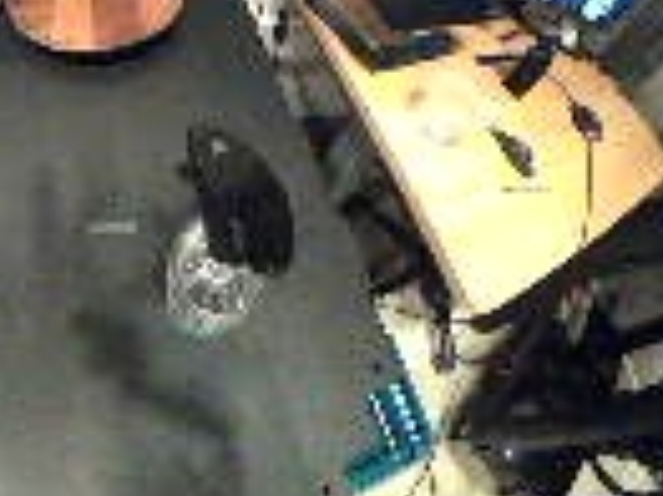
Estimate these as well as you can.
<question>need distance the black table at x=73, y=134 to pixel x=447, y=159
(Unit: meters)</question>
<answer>0.540 meters or so.</answer>
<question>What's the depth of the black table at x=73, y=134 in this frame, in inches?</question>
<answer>I'd say 14.2 inches.</answer>
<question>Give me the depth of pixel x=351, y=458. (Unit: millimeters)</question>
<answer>About 361 millimeters from the camera.</answer>
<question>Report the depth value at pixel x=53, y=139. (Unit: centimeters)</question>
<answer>Approximately 34.6 centimeters.</answer>
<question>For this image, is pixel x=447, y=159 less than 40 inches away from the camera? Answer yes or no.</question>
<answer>yes</answer>
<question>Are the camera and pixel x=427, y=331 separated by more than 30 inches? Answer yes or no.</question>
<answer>yes</answer>
